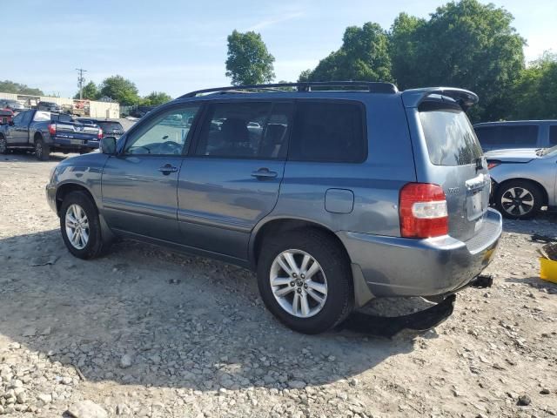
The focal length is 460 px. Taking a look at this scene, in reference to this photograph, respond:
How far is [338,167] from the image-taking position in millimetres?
3244

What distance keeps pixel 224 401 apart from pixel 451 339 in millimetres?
1853

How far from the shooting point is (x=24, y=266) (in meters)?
4.80

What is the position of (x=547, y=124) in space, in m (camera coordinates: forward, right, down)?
(9.79, 5.77, -1.80)

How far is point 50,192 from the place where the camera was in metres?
5.30

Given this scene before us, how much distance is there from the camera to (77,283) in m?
4.39

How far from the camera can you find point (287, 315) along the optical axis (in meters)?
3.54

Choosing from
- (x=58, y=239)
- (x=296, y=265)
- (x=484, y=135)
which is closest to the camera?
(x=296, y=265)

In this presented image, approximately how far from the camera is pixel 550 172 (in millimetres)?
7598

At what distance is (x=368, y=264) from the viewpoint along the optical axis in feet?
10.2

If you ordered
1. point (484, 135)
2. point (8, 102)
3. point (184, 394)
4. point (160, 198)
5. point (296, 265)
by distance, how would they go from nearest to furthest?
point (184, 394) → point (296, 265) → point (160, 198) → point (484, 135) → point (8, 102)

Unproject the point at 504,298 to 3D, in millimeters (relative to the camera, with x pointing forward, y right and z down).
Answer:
(4395, 2172, 858)

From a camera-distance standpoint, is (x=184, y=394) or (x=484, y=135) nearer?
(x=184, y=394)

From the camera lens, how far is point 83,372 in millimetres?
2982

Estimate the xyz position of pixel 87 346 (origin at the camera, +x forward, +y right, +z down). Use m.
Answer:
(3.28, -1.37, 0.98)

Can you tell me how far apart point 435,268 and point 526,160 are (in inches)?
235

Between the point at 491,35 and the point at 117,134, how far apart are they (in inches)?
1269

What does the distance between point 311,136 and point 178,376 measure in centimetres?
194

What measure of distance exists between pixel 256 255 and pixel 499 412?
6.63ft

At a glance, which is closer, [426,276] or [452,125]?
[426,276]

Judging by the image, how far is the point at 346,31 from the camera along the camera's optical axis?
5803 centimetres

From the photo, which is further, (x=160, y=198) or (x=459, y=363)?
(x=160, y=198)

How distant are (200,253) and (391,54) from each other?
4976cm
